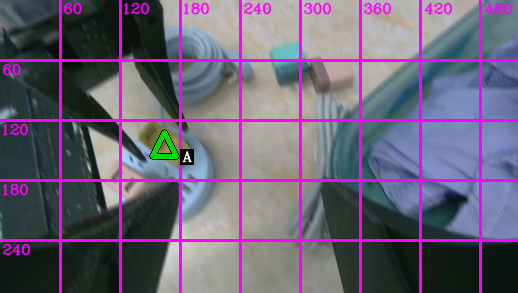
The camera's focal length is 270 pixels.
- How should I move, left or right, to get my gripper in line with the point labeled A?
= left
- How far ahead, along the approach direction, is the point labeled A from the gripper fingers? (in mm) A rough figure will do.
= 89
